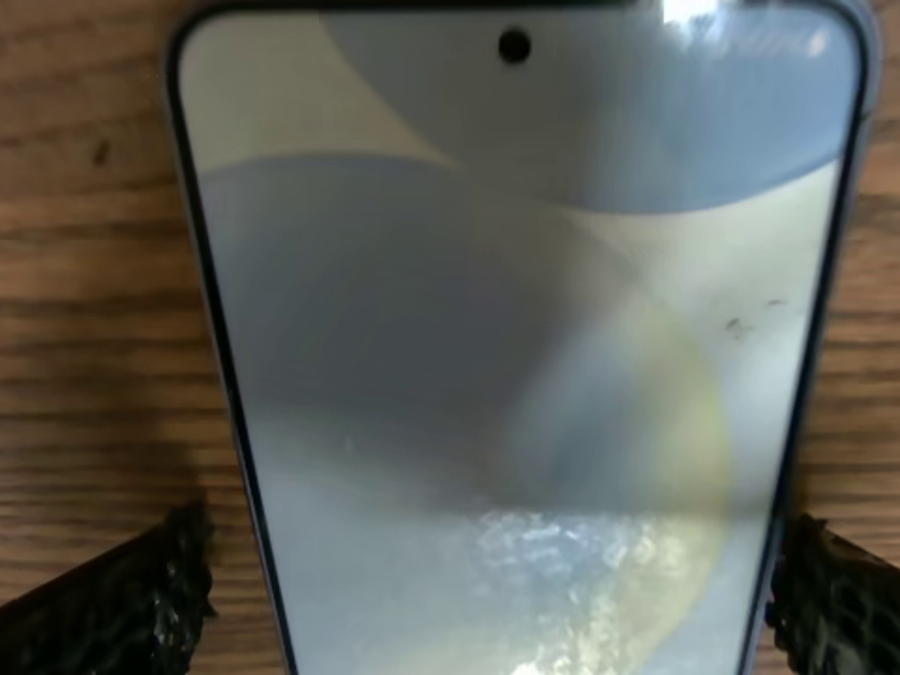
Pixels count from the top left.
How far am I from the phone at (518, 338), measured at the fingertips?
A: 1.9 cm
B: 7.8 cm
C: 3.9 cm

C

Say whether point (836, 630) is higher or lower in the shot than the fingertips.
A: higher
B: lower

B

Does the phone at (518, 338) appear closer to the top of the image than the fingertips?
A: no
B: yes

B

